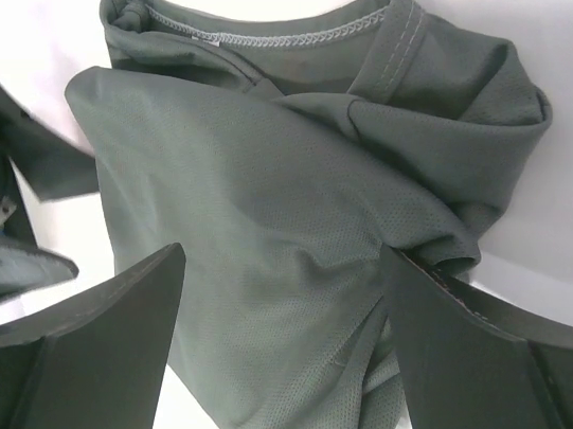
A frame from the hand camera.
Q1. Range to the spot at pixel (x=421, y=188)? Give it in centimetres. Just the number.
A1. 12.7

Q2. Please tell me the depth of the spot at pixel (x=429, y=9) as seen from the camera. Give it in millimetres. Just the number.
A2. 128

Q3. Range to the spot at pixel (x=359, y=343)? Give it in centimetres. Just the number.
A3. 15.1

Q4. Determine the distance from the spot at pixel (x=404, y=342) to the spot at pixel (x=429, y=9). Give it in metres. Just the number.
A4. 0.103

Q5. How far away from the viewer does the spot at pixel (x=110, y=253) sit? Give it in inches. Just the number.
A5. 14.3

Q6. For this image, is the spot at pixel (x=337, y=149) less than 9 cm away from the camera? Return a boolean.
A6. false

